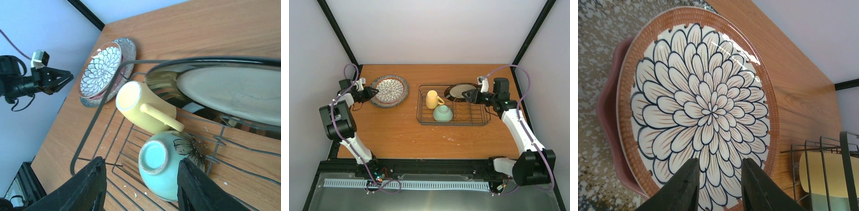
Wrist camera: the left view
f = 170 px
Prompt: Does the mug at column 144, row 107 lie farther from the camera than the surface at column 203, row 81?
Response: yes

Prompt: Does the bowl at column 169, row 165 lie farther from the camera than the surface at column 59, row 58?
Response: no

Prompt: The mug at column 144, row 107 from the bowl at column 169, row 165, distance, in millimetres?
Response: 95 mm

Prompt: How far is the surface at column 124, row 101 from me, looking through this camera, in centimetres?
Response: 29.6 cm

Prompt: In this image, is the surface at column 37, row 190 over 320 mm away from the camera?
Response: yes

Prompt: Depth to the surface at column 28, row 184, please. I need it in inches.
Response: 24.7 in

